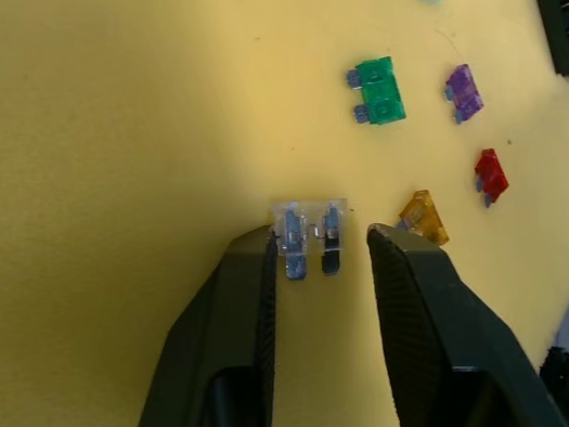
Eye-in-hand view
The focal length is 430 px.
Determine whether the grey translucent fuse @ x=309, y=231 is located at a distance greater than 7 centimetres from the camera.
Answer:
yes
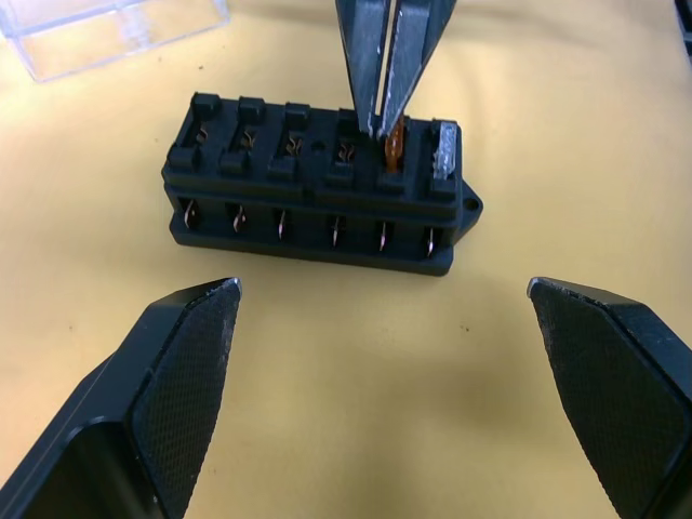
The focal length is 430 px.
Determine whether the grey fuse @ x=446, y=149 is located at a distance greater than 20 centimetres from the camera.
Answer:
no
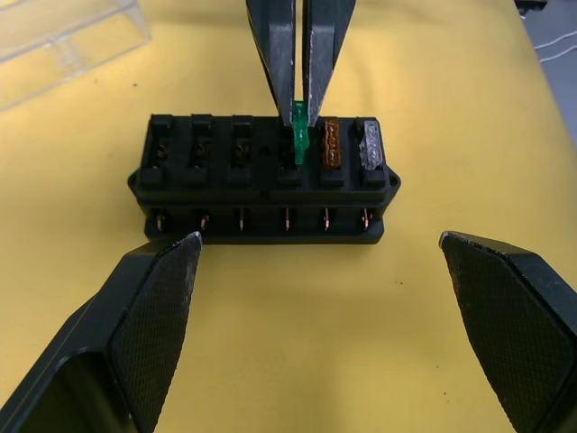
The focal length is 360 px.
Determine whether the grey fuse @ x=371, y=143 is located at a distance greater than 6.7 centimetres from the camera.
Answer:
yes
